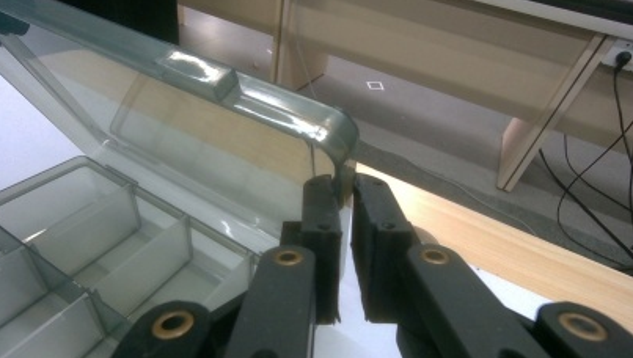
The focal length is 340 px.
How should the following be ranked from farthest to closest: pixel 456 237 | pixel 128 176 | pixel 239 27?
pixel 239 27 → pixel 456 237 → pixel 128 176

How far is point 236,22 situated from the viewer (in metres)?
1.711

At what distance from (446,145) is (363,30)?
741 millimetres

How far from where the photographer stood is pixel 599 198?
159.8 cm

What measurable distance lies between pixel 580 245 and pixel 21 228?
1659mm

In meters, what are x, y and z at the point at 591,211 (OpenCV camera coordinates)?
(1.212, 0.142, 1.509)

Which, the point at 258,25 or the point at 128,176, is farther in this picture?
the point at 258,25

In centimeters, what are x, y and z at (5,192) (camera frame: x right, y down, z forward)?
(-18.5, 0.8, 19.9)

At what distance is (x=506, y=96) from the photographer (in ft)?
4.445

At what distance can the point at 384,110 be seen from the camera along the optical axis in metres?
1.986

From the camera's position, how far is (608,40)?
1105mm

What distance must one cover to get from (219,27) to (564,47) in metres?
2.225

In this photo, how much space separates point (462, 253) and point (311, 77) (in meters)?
1.911

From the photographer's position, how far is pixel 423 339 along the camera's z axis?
6.3cm

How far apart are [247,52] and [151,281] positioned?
2315 mm

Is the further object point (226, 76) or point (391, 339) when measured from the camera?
point (391, 339)

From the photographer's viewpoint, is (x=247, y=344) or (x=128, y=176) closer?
(x=247, y=344)

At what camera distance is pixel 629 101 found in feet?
3.762

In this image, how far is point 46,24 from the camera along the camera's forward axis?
0.113 meters

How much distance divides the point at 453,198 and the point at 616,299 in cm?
120.1

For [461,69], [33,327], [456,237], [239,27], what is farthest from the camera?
[239,27]

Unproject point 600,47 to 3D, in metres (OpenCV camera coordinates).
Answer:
(0.930, -0.429, 1.122)

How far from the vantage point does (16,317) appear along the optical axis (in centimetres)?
18.3
